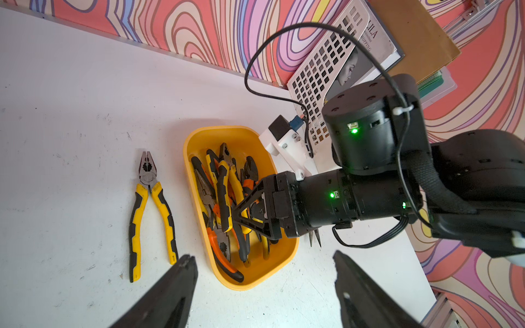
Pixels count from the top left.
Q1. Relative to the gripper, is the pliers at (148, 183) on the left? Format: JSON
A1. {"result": true}

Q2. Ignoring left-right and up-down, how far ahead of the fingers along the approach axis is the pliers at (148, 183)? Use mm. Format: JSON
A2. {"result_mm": 176}

